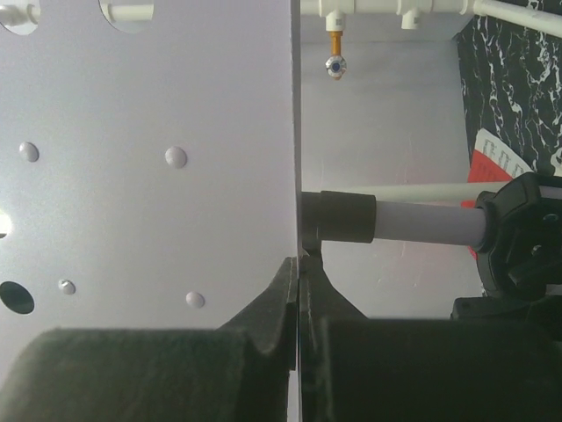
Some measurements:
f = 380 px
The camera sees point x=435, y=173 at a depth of 85.8 cm.
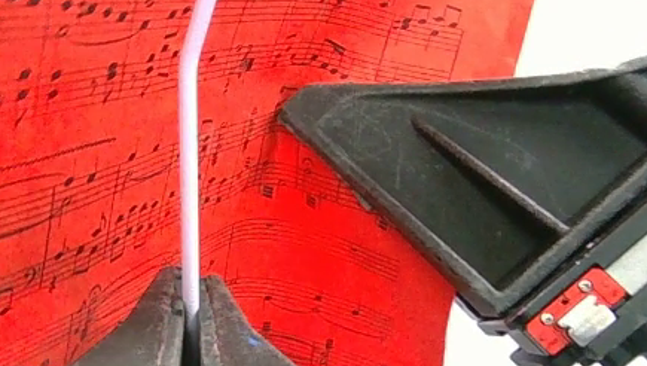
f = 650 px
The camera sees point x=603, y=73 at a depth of 17.3 cm.
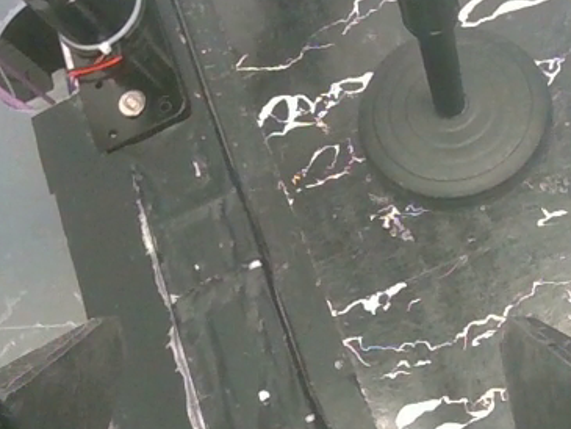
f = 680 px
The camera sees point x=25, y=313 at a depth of 44.7 cm.
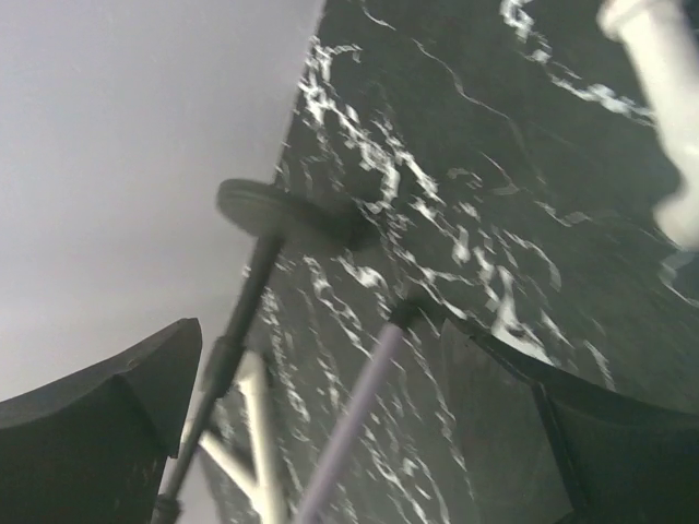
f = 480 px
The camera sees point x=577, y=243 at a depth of 23.3 cm.
